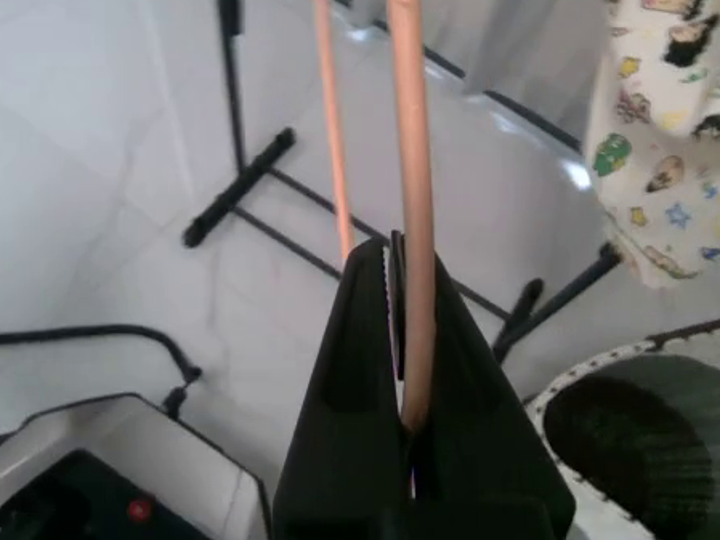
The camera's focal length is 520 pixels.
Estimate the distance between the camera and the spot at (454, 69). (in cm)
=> 152.0 centimetres
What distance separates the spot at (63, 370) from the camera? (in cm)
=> 101.1 centimetres
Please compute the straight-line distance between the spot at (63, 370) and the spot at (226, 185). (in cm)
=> 55.0 centimetres
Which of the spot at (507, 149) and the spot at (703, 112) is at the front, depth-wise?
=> the spot at (703, 112)
